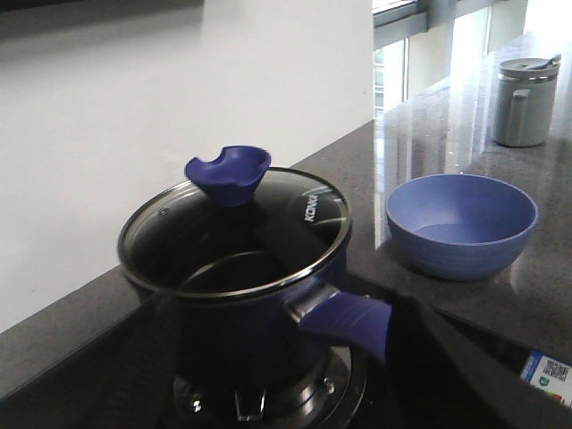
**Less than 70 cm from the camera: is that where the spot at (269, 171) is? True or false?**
true

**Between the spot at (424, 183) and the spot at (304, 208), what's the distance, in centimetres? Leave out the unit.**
25.0

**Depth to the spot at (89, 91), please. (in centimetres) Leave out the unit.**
46.9

